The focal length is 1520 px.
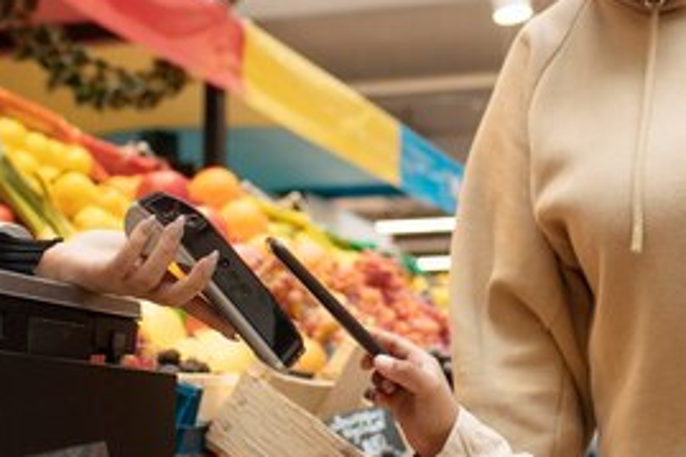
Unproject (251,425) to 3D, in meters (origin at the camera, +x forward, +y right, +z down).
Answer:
(1.63, -0.10, 0.21)

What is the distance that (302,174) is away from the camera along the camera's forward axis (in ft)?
25.5

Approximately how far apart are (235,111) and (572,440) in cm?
468

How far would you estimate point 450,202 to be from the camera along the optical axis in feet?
21.8

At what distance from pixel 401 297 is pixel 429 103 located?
7421 millimetres

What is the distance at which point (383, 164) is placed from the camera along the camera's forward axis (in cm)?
566

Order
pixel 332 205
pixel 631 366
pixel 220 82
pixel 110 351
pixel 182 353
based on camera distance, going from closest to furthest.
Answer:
pixel 110 351, pixel 631 366, pixel 182 353, pixel 220 82, pixel 332 205

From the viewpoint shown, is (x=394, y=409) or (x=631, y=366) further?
(x=631, y=366)

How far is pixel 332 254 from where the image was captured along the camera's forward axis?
14.1ft

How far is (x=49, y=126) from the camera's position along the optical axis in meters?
4.11

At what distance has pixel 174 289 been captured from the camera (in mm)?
1224

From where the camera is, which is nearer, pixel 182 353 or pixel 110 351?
pixel 110 351

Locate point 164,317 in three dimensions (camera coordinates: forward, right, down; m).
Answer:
(2.65, -0.31, 0.15)

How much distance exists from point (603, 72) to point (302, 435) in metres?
0.55

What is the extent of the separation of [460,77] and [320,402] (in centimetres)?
884

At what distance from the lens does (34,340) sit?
1.07m

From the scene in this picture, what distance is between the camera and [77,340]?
113cm

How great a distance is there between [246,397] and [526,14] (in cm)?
538

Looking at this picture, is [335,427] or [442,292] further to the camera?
[442,292]

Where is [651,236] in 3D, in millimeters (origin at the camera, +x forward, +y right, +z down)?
(1658, 341, 8)

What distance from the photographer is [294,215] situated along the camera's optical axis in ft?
15.3

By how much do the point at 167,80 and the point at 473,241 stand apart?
11.3 feet

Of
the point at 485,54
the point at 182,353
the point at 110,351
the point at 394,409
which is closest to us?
the point at 110,351
